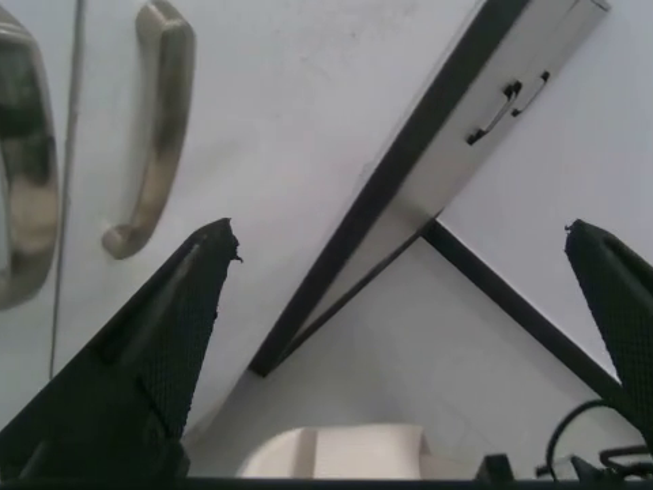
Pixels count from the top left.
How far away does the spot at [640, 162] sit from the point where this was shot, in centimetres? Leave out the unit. 83.3
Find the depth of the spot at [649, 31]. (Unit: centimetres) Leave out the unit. 74.7
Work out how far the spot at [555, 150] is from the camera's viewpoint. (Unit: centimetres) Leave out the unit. 92.8
